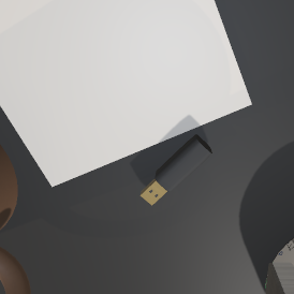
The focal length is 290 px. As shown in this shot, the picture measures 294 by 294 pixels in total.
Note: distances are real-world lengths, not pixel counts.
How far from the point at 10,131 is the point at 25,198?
0.038 meters

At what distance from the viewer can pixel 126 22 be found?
0.403ft

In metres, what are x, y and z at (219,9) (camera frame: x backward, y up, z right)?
(-0.120, 0.060, 0.031)

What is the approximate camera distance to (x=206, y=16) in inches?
4.66

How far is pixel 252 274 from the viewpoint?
0.167 meters

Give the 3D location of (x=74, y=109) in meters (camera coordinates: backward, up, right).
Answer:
(-0.139, 0.018, -0.033)

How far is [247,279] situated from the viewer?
6.63 inches

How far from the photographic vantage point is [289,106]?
13.1cm

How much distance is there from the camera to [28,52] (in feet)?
0.433

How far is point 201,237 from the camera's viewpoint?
16.1 centimetres

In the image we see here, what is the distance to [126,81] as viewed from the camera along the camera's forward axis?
0.132 meters
